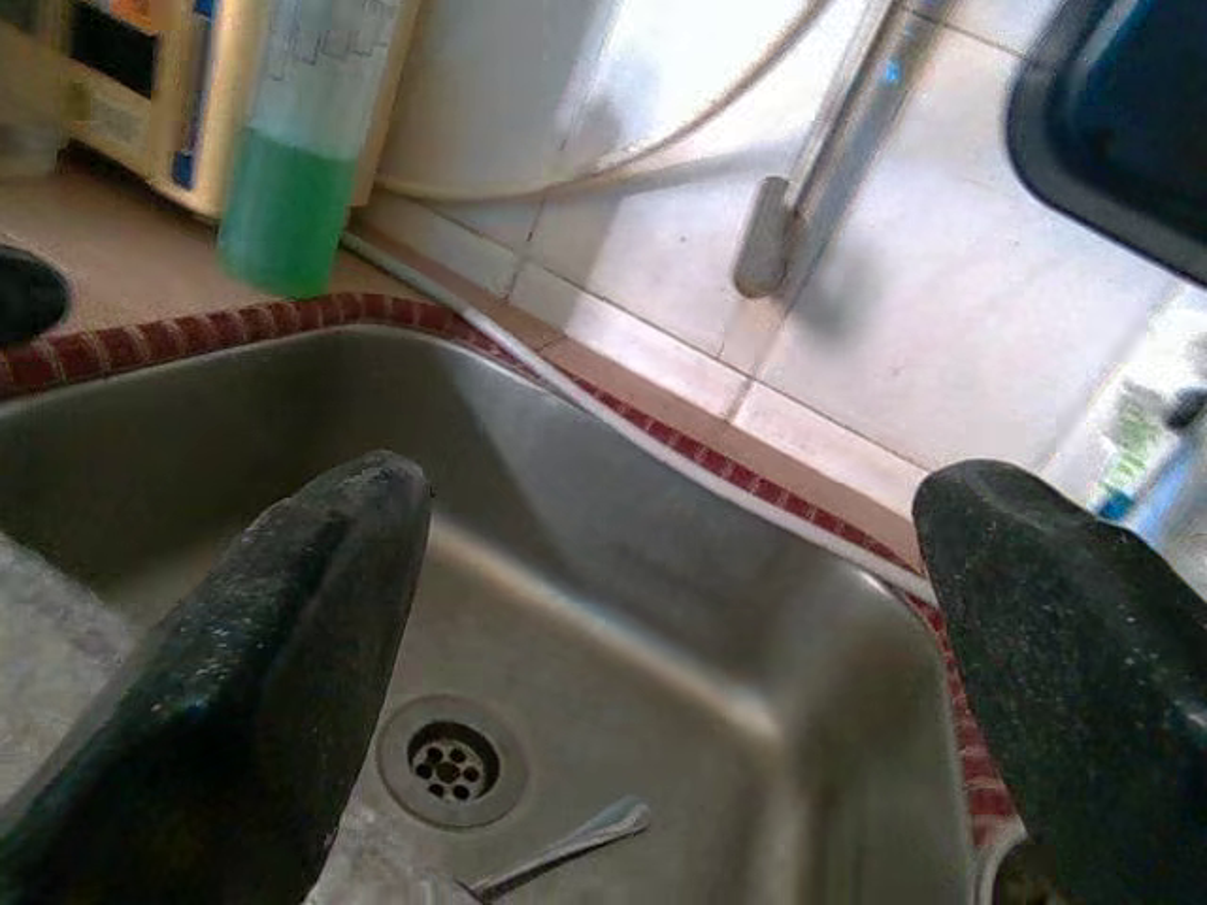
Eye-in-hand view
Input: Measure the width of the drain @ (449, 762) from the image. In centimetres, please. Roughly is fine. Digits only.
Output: 8
